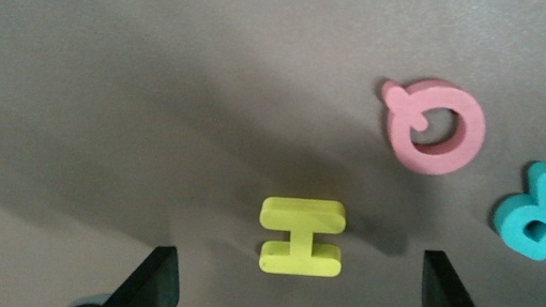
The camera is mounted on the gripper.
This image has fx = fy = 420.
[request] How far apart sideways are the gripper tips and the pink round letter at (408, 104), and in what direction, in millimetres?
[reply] 37 millimetres to the right
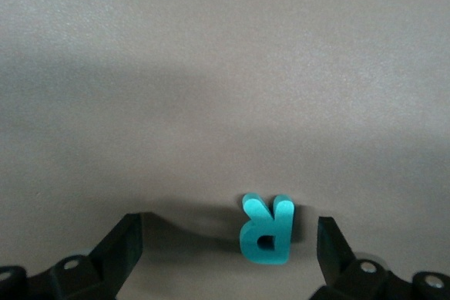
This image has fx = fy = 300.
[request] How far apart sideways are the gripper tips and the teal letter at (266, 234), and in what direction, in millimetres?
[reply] 19 millimetres to the right
